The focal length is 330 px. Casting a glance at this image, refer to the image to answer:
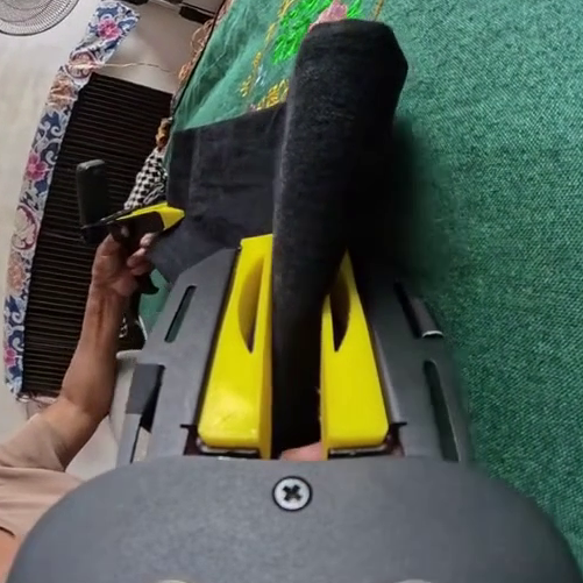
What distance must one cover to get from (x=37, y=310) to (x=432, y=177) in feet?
6.576

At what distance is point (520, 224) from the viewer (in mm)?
114

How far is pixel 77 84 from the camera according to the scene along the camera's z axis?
4.418 feet

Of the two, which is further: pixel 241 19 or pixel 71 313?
pixel 71 313

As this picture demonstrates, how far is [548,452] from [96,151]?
1974 millimetres

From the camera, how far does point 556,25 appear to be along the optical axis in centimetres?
8.4

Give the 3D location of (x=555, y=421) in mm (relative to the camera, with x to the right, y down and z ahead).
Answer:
(98, 53, 95)

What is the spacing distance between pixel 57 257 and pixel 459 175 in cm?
192.3

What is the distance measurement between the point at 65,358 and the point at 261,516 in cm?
205.3

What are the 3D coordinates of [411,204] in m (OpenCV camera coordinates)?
(0.067, -0.047, 0.170)

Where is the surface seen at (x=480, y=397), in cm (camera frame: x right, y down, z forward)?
(8.1, 4.8, 12.7)

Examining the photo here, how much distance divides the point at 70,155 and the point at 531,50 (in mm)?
1954

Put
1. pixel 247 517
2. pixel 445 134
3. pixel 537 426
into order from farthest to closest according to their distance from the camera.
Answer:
pixel 445 134
pixel 537 426
pixel 247 517

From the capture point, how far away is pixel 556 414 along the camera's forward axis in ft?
0.313

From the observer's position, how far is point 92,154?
4.842ft

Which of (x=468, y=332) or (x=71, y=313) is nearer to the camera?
(x=468, y=332)

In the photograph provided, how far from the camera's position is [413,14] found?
0.163 m

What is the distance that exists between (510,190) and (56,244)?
194.6 centimetres

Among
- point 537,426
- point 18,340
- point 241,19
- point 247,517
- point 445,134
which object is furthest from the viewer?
point 18,340

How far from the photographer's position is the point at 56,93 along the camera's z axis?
131.3 centimetres

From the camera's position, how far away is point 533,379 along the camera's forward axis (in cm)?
10.6

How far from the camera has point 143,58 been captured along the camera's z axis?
153.1cm

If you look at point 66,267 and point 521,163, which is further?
point 66,267
